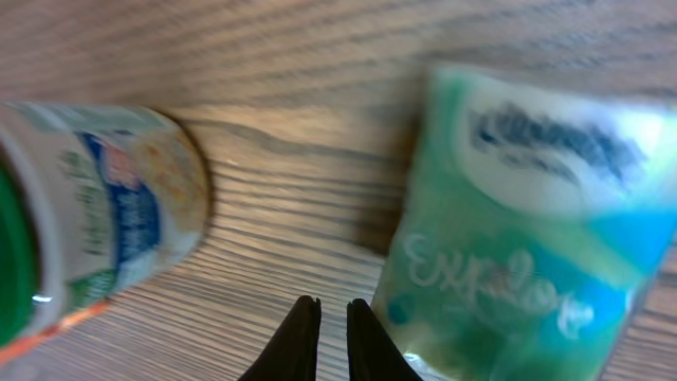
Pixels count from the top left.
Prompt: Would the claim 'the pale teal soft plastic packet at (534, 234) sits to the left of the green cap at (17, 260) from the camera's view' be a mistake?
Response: yes

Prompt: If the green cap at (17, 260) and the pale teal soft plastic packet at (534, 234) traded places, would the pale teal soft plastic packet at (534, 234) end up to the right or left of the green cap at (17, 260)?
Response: left

